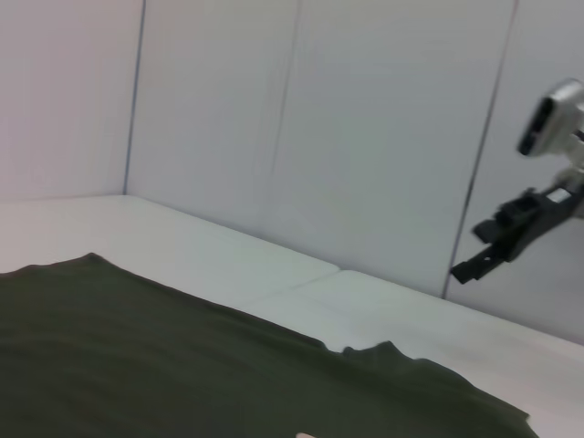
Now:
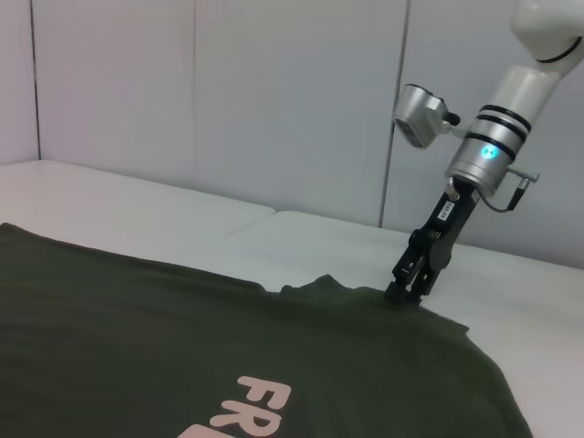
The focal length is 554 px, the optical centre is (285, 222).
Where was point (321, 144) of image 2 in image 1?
[392, 210]
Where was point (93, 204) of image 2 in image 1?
[171, 243]
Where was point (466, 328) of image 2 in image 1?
[526, 415]
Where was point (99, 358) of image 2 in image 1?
[172, 395]
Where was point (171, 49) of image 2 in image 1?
[259, 107]
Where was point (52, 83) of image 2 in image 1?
[146, 127]
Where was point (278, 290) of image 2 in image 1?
[340, 351]
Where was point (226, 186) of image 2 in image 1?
[294, 239]
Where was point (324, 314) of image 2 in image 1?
[384, 382]
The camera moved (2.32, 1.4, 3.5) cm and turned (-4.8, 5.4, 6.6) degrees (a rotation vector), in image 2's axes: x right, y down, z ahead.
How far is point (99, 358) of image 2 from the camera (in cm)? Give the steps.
Same point in image 1: (172, 395)
Lens distortion: small
Without the rotation = (172, 395) rotated by (4.8, -5.4, -6.6) degrees = (138, 363)
Shift in x = 138 − 99 = 39 px
Pixels from centre = 138 − 285 = -147 px
Depth = (focal length × move right − pixels from centre × move ahead) / shift = (554 × 2.32 − (-147) × 3.5) / 39 = (1285.28 − (-514.5)) / 39 = 1799.78 / 39 = 46.1 cm
